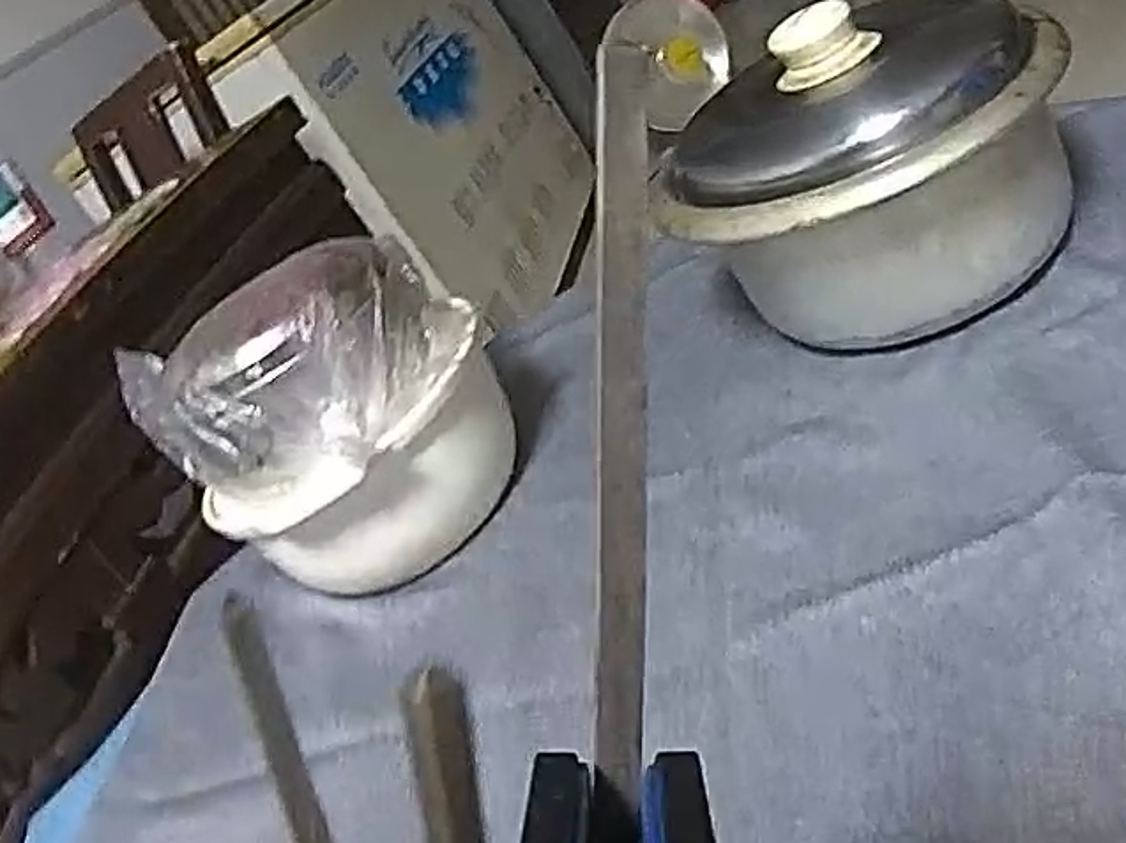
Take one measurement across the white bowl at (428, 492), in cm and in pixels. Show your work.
Real size ≈ 14.7 cm
Opposite edges: (267, 557), (514, 428)
Size in pixels = √((514 - 267)² + (557 - 428)²) = 279 px
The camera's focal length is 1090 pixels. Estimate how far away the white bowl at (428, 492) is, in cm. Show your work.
Distance from the camera = focal length · real size / size in pixels = 1090 · 14.7 / 279 = 57.4 cm
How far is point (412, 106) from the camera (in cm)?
198.2
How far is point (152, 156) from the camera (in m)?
1.44
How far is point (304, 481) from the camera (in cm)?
50.7
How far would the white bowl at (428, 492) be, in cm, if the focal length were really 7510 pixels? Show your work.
Distance from the camera = focal length · real size / size in pixels = 7510 · 14.7 / 279 = 395.7 cm
